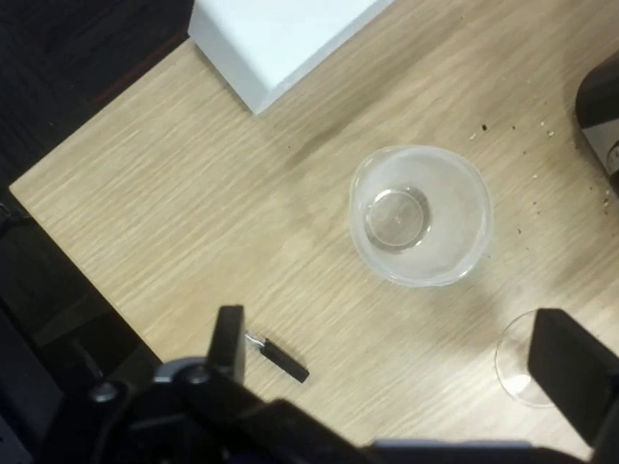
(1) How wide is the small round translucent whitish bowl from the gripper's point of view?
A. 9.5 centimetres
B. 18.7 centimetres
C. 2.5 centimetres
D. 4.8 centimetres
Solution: A
